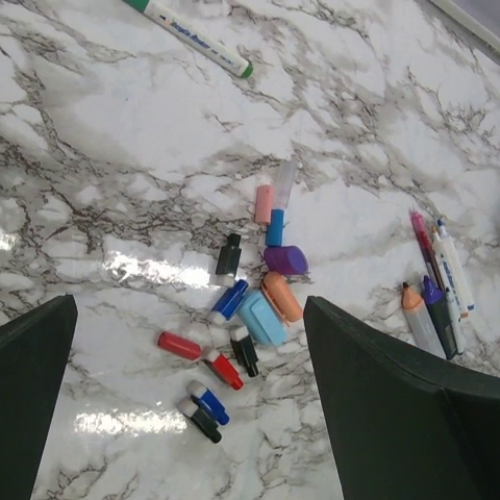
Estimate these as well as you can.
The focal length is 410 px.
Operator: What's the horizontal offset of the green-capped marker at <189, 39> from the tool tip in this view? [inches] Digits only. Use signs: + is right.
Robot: -0.3
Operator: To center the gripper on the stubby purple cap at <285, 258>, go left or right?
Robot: right
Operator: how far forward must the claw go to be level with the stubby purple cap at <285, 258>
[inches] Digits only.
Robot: 4.6
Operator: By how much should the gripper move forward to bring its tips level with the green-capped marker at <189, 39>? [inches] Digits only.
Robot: 9.4
